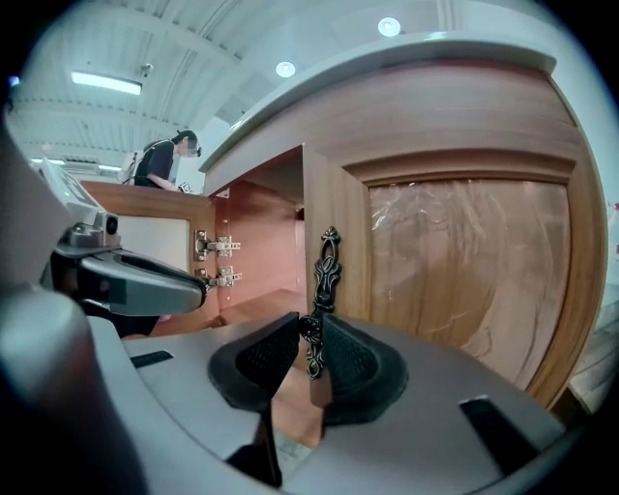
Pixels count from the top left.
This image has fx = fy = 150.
* **the handle at (324, 276) z distance from camera:** 0.122 m.
* **the spot at pixel (243, 294) ↔ the handle at (324, 276) distance:** 0.327 m.
* **sensor-to-spot at pixel (206, 216) distance:** 0.268 m.
* **estimated depth of the spot at pixel (329, 255):** 0.124 m.
* **farther from lens, the spot at pixel (256, 313) or the spot at pixel (250, 218):** The spot at pixel (250, 218).
